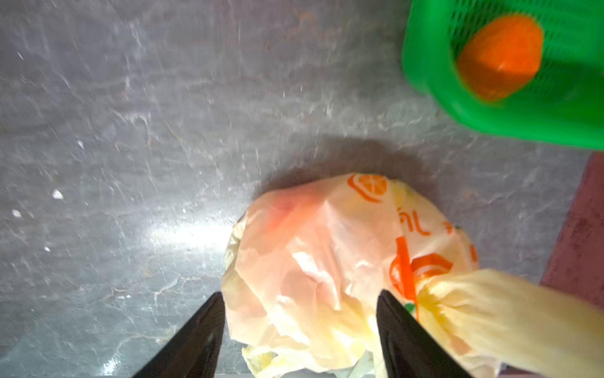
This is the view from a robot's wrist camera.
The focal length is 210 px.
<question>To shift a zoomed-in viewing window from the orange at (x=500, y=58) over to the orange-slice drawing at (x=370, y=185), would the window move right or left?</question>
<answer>Left.</answer>
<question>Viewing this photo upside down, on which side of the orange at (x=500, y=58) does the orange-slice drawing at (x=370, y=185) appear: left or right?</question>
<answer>Right.</answer>
